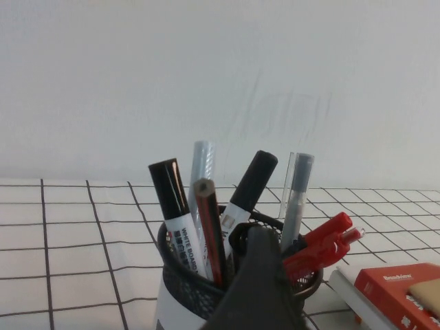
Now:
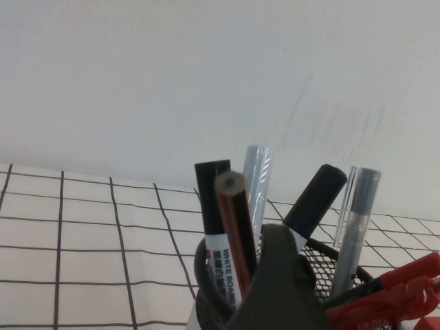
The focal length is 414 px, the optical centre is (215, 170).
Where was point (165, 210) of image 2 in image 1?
[140, 205]
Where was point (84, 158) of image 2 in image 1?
[61, 165]
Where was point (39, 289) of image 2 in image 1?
[33, 283]
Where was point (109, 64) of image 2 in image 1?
[74, 77]
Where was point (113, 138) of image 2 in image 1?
[86, 144]
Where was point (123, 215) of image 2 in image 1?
[101, 213]
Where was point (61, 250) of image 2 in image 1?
[48, 248]
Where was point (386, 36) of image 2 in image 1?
[325, 28]
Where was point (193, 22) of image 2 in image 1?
[148, 31]
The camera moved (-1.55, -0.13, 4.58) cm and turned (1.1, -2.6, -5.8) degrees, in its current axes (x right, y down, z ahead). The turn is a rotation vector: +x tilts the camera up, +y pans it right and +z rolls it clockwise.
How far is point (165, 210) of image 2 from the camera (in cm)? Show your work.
Same point in image 1: (140, 205)
Lens distortion: small
With the camera's turn undone = (140, 205) rotated by (-1.1, 2.6, 5.8) degrees = (156, 206)
Disparity in x = 156 - 165 = -9 px, too small to triangulate
Estimated depth: about 43.0 cm
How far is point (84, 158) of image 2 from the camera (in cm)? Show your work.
Same point in image 1: (61, 165)
Lens distortion: small
With the camera's turn undone = (61, 165) rotated by (-1.1, 2.6, 5.8) degrees = (83, 159)
Disparity in x = 83 - 84 = -1 px, too small to triangulate
Estimated depth: about 45.0 cm
